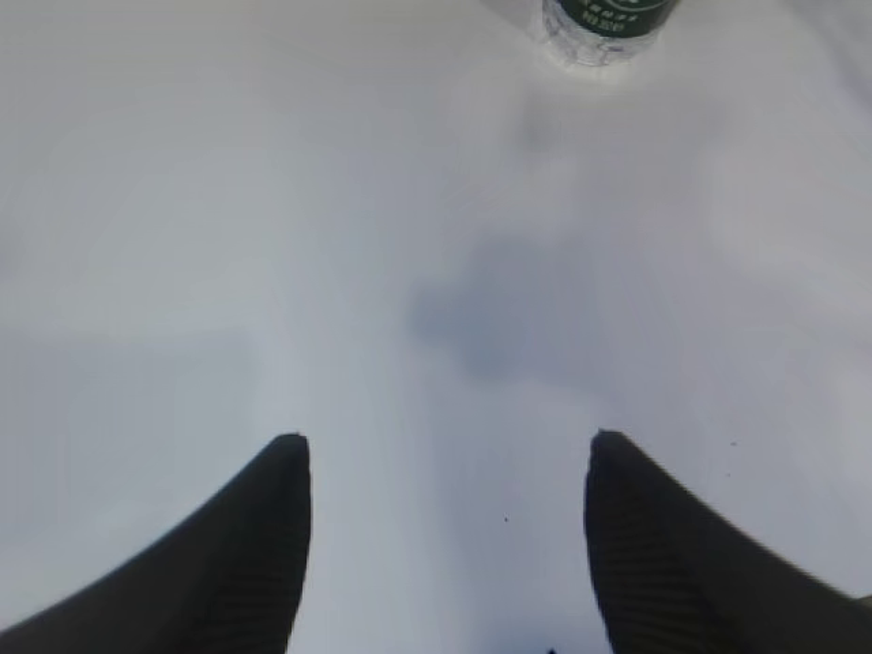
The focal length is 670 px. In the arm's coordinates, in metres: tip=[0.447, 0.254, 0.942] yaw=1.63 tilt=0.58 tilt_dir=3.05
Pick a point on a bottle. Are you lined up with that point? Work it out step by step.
Bottle: pixel (594, 33)
Where the gripper would land: (403, 460)
Gap right in the image ≈ 0.080 m
Gap up in the image ≈ 0.189 m
Image right, in the arm's axes = (cos(yaw), sin(yaw)) = (cos(1.63), sin(1.63)) = (-0.059, 0.998)
Image up, in the arm's axes = (-sin(yaw), cos(yaw)) = (-0.998, -0.059)
Move = gap right × image right + gap up × image up = 0.080 × (-0.059, 0.998) + 0.189 × (-0.998, -0.059) = (-0.193, 0.069) m
New position = tip + move = (0.447, 0.254) + (-0.193, 0.069) = (0.254, 0.323) m
Length of the move = √((-0.193)² + 0.069²) = 0.205 m
Lined up (within 0.02 m)? 0.205 ≥ 0.02, so no
